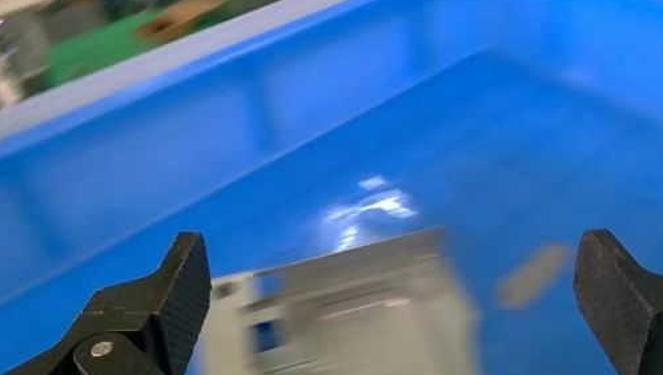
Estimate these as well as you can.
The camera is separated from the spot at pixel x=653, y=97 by 15in.
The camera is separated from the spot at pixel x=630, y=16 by 15in.
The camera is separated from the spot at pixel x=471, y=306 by 11in.
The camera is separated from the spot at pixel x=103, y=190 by 14in.
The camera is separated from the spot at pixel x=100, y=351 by 4in.
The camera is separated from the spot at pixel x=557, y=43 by 17in.
